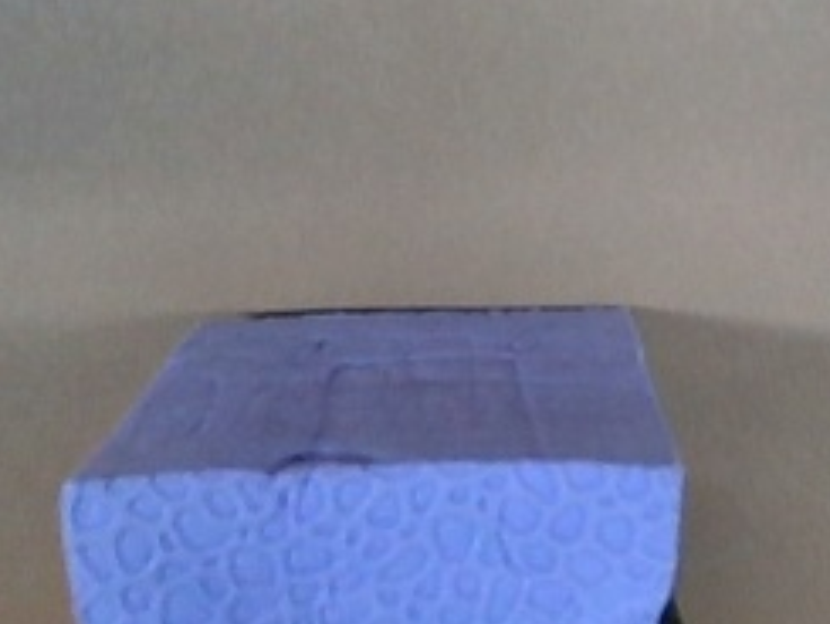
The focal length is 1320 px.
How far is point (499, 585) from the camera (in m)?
0.116
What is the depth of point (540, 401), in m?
0.133
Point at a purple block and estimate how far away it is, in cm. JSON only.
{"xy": [340, 496], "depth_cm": 11.4}
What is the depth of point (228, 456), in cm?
11.8
